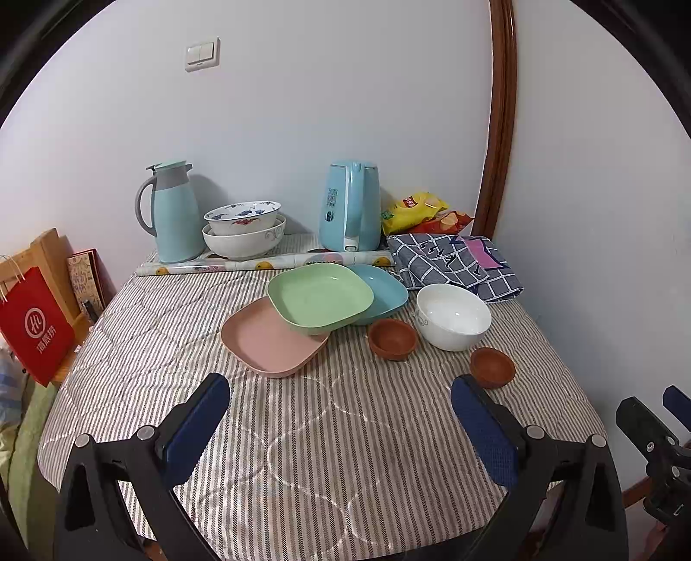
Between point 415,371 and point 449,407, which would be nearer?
point 449,407

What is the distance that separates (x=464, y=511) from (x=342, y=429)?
0.172m

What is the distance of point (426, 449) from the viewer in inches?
10.08

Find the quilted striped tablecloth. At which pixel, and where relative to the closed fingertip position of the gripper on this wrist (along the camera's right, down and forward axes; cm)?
[328, 453], offset (-1.4, 13.0, 12.1)

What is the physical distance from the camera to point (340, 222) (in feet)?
1.798

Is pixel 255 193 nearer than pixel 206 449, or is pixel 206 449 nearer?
pixel 206 449

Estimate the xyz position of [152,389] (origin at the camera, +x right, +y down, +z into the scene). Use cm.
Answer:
(-26.2, 12.4, 28.4)

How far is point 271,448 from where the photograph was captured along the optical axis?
0.251m

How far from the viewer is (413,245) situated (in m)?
0.526

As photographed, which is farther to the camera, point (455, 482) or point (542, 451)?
point (455, 482)

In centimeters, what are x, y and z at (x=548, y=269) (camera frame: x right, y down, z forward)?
(51.0, -7.7, 50.6)

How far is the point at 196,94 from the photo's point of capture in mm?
435

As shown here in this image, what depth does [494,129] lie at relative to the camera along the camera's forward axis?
54.8cm

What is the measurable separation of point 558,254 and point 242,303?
699 mm

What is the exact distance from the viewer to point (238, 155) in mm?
557

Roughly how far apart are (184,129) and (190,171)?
122mm

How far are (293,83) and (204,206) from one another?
0.397 meters

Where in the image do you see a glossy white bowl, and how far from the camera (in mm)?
[454,316], 411 mm

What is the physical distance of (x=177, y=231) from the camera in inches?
20.11
